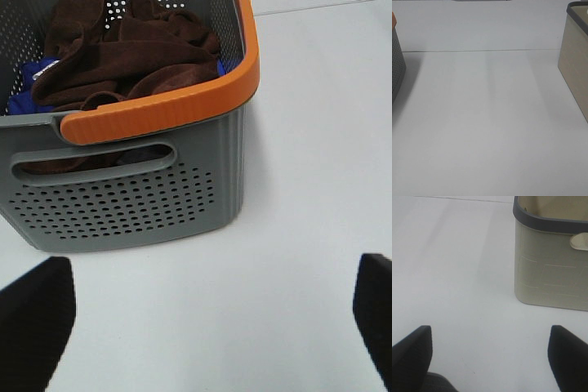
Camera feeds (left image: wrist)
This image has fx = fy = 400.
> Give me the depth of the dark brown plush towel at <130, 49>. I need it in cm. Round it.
Approximately 43 centimeters.
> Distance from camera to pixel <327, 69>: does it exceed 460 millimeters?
Yes
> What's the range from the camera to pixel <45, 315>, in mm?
Pixel <45, 315> sits about 104 millimeters away.
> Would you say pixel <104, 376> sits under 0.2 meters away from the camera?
No
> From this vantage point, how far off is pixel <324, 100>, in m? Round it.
Approximately 0.53 meters.
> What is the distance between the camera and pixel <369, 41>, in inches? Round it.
It's about 24 inches away.
